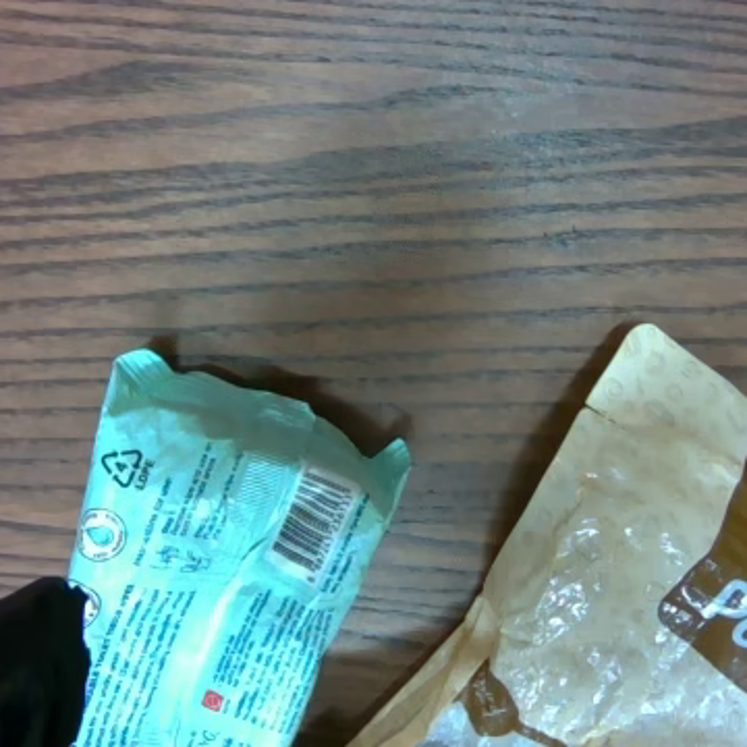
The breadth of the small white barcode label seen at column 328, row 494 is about 1.4 cm.
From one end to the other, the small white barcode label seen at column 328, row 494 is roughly 2.8 cm.
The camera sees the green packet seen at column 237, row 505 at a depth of 16.6 cm.
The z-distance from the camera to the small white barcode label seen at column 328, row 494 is 16.8 cm.
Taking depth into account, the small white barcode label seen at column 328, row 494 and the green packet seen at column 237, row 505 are 2.3 cm apart.
